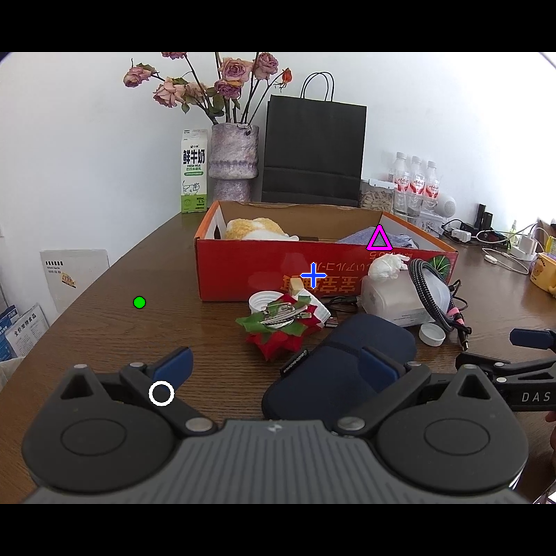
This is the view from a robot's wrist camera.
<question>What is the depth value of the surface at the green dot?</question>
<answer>about 10.5 inches</answer>
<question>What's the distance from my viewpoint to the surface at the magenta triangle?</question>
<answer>about 15.1 inches</answer>
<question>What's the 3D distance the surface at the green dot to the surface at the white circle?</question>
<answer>about 9.0 inches</answer>
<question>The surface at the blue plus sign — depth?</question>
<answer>about 10.7 inches</answer>
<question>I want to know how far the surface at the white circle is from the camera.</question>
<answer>about 2.8 inches</answer>
